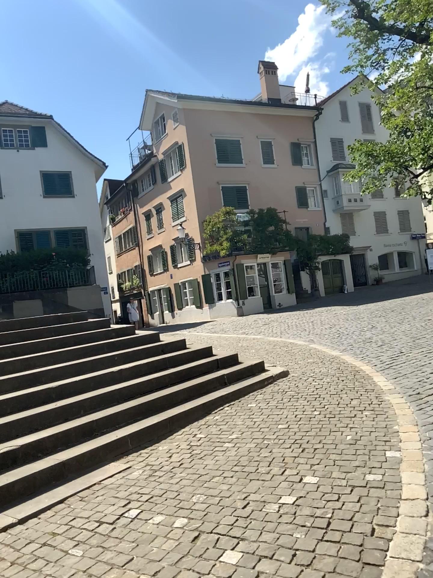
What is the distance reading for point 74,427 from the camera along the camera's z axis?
14.8ft

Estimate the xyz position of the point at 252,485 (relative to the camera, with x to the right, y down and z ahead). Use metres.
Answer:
(0.24, 1.34, 3.26)

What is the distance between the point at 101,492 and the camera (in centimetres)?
345

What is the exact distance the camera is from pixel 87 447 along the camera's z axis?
426cm

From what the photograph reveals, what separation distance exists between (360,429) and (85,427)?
2522 mm

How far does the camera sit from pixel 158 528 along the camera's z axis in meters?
2.82

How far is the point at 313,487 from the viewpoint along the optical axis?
10.2 feet

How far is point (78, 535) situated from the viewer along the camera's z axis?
2867mm

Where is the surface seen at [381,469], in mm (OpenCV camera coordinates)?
(1110, 1234, 3258)

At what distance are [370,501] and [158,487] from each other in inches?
56.6

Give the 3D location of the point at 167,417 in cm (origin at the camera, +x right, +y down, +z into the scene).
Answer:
(-52, 134, 496)

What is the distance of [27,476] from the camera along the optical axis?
3.69 meters

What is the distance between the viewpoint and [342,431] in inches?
164

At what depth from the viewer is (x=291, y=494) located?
3.05 metres
